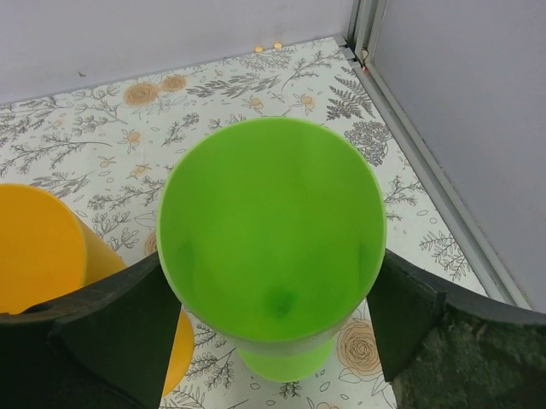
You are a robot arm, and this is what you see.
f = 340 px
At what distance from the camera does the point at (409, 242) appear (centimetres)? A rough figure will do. 29 centimetres
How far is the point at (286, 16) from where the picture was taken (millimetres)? 418 millimetres
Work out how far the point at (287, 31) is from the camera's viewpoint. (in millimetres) 437 millimetres
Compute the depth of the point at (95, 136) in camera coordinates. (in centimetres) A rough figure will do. 36 centimetres
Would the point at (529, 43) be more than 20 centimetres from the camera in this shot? yes
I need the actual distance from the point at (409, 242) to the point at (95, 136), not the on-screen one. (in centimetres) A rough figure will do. 34 centimetres
